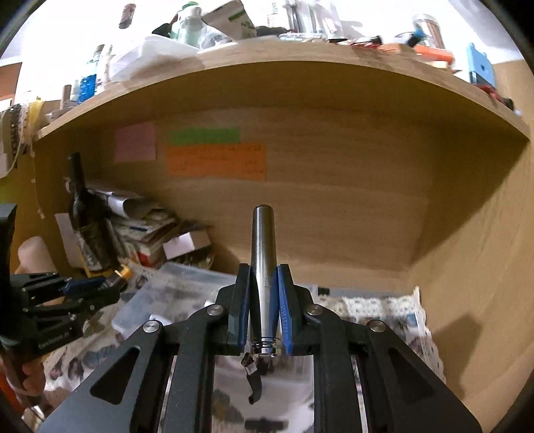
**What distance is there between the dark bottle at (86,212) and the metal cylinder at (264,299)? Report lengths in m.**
0.354 m

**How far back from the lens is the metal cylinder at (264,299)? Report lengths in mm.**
101 mm

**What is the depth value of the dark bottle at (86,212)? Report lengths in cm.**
26.4 cm

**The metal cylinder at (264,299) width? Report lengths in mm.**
13 mm

